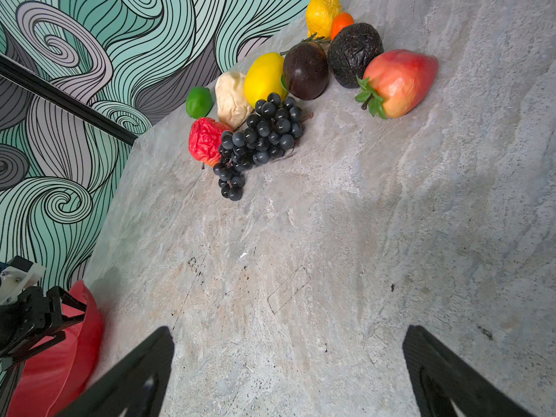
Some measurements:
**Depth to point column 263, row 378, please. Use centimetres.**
I'd say 22.7 centimetres.

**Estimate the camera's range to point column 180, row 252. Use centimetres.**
Roughly 38.7 centimetres.

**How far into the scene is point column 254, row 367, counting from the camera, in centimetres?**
Point column 254, row 367 sits about 23.6 centimetres away.

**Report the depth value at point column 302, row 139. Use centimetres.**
The depth is 31.4 centimetres.

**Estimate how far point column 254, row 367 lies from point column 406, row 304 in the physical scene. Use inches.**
~6.2 inches

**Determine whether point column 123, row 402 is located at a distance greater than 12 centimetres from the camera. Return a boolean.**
false

